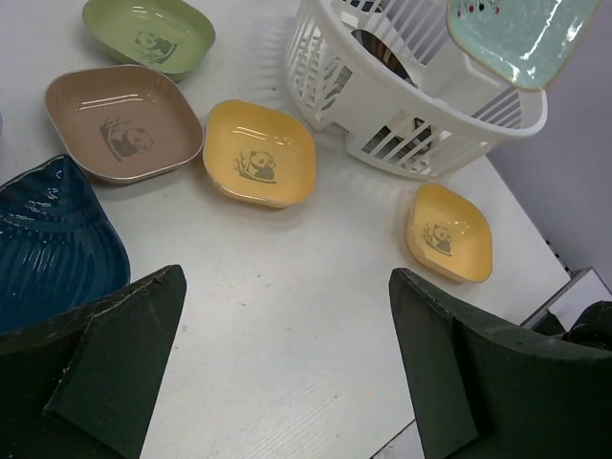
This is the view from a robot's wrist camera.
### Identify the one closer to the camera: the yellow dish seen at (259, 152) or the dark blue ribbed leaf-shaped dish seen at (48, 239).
The dark blue ribbed leaf-shaped dish

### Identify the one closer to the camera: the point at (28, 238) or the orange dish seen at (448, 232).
The point at (28, 238)

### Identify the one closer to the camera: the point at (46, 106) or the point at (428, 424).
The point at (428, 424)

